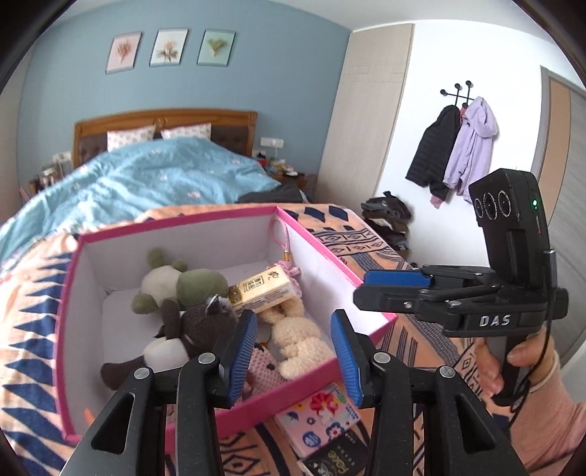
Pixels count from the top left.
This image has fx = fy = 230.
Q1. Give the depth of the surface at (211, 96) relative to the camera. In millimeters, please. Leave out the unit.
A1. 1513

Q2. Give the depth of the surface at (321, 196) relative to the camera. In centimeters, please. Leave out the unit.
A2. 246.2

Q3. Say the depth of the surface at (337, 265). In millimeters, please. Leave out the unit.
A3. 252

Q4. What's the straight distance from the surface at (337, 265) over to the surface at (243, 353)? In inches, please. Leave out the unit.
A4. 7.2

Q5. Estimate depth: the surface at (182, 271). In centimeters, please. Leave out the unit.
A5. 26.0

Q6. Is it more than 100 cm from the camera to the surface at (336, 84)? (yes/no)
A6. yes

